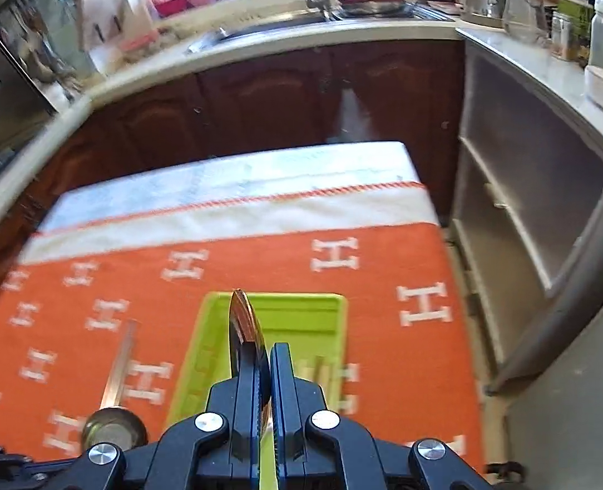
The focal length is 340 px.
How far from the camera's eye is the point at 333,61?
82.4 centimetres

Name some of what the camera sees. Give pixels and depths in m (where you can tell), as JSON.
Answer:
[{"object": "round spoon bowl", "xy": [113, 430]}, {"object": "chopsticks", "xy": [315, 372]}, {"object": "orange cloth", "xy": [386, 333], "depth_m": 0.293}, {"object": "green tray", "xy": [302, 311], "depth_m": 0.287}]

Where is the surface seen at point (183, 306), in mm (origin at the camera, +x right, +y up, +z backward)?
(-126, -65, -346)

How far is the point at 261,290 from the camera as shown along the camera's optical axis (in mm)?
348

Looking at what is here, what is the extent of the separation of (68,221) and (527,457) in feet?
3.651

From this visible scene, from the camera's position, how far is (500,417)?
2.334 ft

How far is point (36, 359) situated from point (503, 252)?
953 millimetres

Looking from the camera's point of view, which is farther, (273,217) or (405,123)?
(405,123)

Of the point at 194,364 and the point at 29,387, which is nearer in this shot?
the point at 194,364

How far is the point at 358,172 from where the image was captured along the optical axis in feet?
1.542

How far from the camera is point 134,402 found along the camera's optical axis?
0.271 metres

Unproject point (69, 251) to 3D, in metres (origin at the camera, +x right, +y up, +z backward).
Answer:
(-0.369, -0.004, -0.454)

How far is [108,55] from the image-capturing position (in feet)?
3.187

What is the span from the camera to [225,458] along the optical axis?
6.5 centimetres

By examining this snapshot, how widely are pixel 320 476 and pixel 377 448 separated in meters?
0.015

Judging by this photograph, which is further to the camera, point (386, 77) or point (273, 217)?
point (386, 77)

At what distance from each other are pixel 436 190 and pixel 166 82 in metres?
0.933

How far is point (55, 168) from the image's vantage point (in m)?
0.704
